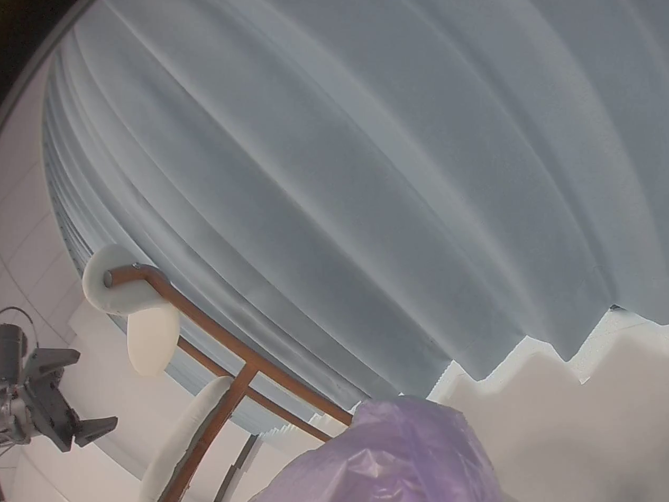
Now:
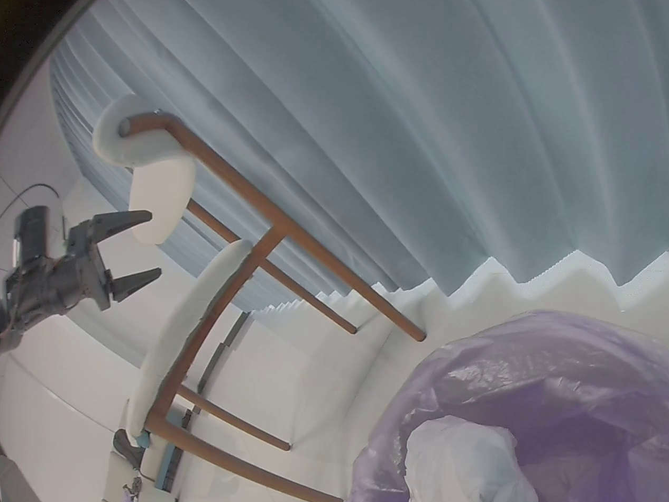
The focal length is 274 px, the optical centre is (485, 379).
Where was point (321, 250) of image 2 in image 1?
[291, 381]
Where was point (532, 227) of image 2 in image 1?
[475, 326]
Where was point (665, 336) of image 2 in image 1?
[623, 398]
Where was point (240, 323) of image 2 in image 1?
[250, 446]
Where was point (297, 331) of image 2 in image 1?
[298, 452]
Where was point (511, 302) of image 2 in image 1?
[476, 399]
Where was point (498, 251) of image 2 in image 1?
[453, 354]
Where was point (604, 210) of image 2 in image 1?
[524, 296]
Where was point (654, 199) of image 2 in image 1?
[571, 268]
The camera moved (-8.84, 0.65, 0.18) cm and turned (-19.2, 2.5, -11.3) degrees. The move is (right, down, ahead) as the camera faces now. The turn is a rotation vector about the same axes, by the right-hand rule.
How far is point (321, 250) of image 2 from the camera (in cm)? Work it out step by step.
Match in image 1: (291, 381)
Lens distortion: too large to triangulate
Estimated depth ≈ 41.7 cm
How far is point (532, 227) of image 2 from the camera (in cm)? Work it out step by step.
Match in image 1: (475, 326)
Lens distortion: too large to triangulate
Estimated depth ≈ 44.9 cm
